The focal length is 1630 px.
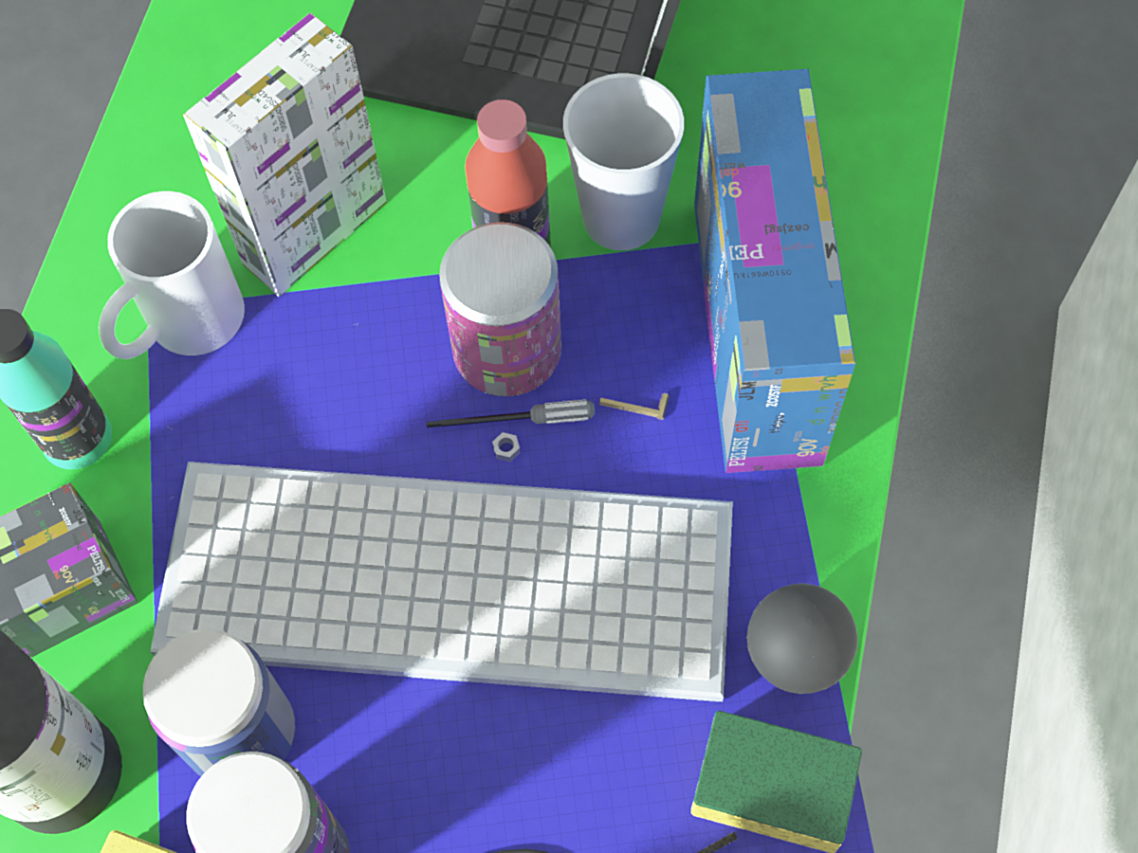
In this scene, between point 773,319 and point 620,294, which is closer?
point 773,319

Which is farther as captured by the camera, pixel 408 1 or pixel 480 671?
pixel 408 1

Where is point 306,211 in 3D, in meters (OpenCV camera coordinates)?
(-0.176, -0.144, 1.091)

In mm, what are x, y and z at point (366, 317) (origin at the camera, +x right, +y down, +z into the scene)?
(-140, -76, 1129)

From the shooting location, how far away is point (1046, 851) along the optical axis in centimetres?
159.9

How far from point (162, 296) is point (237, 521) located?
0.15 m

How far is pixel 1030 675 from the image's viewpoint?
6.051 ft

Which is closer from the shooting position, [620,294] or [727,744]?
[727,744]

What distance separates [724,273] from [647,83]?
153mm

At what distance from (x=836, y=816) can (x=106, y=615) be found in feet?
1.54

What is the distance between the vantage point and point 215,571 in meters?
1.03

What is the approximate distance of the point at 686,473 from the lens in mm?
1076

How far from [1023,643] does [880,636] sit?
0.545ft

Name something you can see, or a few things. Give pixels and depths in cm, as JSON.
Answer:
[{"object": "bottle", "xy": [49, 395], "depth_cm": 99.6}, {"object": "keyboard", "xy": [454, 579], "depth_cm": 103.0}]

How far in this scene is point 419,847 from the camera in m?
0.98

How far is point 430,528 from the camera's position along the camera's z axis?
3.428 ft

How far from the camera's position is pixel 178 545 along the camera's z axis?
104.6 cm

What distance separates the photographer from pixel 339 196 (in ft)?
3.65
